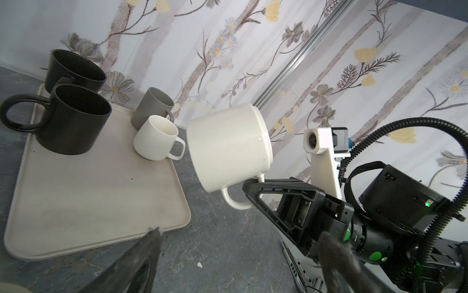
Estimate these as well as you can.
Operator: How far left or right should I steer the arm to line up with the beige tray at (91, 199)?
Robot: Left 25.4 centimeters.
Operator: How far from the camera would you say the black mug at (73, 119) is?
Robot: 27.4 centimeters.
Operator: Does the end effector need a leftward or rightward shift to align with the black mug at (73, 119)?
Robot: Left.
Operator: In which direction and by how much should the end effector translate sideways to align with the white mug at (228, 139)?
Robot: Left 0.9 centimeters.
